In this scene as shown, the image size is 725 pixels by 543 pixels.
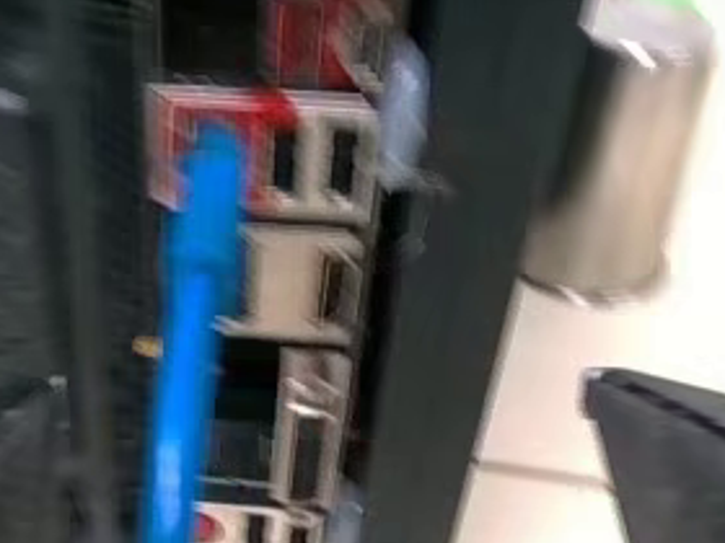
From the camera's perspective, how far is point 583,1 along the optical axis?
0.14 meters

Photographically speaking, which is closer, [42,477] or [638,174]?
[42,477]

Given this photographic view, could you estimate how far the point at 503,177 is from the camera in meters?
0.16

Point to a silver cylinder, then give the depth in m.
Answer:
(627, 146), 0.360 m

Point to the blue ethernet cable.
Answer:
(172, 474)

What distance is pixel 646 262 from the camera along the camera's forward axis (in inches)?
14.90

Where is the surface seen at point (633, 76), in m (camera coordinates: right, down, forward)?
(0.086, -0.063, 0.349)

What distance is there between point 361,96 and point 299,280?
0.115 ft

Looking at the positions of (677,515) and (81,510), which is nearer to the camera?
(677,515)

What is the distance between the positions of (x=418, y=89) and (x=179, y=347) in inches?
2.26

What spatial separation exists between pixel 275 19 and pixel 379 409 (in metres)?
0.08

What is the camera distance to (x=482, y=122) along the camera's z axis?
15.4 centimetres

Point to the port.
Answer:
(177, 138)

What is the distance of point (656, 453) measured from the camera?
95 millimetres

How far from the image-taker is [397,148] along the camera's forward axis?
15.7 cm

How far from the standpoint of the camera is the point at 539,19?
0.476 feet

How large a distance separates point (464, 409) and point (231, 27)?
84 millimetres

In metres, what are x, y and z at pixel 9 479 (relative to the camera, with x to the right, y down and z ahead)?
(-0.029, 0.017, 0.080)

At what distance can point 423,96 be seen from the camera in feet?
0.50

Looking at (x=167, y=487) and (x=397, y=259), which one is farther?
(x=397, y=259)
